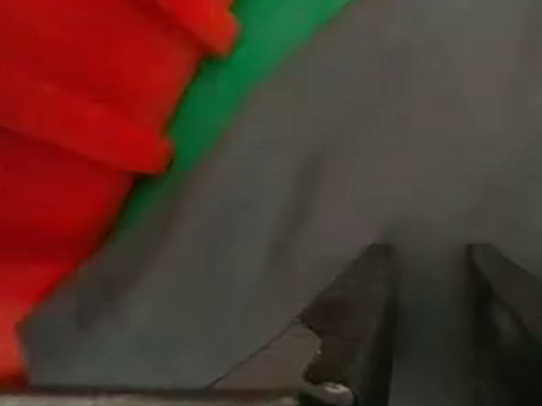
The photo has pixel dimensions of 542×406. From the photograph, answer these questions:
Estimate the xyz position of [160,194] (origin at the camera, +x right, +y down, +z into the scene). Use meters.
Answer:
(-0.024, -0.002, 0.139)

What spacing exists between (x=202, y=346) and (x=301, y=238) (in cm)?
3.1

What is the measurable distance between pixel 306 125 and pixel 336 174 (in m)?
0.013

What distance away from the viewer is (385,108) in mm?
123

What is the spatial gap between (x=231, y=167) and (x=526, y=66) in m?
0.065

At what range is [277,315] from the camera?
126mm

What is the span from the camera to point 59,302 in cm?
13.2

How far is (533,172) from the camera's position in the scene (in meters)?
0.109

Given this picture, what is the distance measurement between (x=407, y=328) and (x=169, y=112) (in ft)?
0.237

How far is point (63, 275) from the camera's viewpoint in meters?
0.134

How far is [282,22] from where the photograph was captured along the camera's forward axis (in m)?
0.139

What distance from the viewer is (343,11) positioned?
0.429ft

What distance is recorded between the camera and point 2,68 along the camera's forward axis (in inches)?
3.84

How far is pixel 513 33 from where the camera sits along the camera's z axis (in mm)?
115

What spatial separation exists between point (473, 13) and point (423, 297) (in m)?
0.060

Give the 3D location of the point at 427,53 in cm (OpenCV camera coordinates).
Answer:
(3.3, -3.2, 12.1)

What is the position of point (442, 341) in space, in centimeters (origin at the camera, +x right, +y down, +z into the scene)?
(3.3, 2.7, 11.2)
